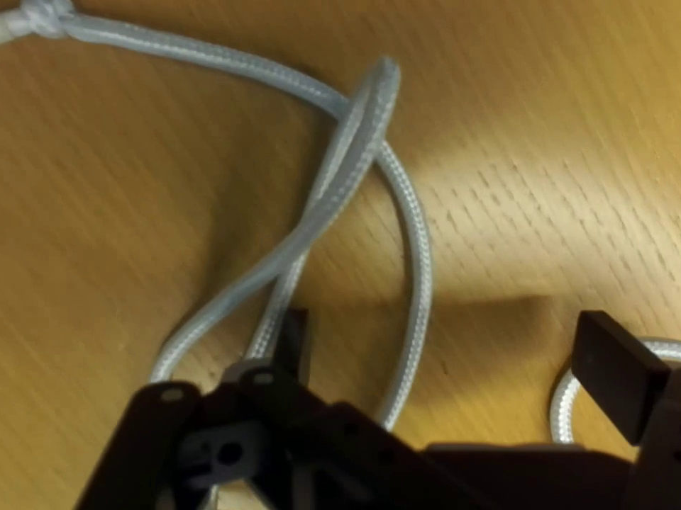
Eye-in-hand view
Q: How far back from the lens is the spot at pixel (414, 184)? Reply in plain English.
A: The spot at pixel (414, 184) sits about 161 millimeters away.
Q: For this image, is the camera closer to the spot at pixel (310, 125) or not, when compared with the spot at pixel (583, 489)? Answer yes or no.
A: No.
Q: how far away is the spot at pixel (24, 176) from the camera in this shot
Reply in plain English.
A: Looks like 150 millimeters.
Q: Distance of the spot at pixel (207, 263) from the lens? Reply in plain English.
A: Its depth is about 160 millimeters.
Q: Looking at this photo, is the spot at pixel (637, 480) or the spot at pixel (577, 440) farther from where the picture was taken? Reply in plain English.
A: The spot at pixel (577, 440) is more distant.
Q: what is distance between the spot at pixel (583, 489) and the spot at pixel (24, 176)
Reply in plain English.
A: It's about 157 millimeters.
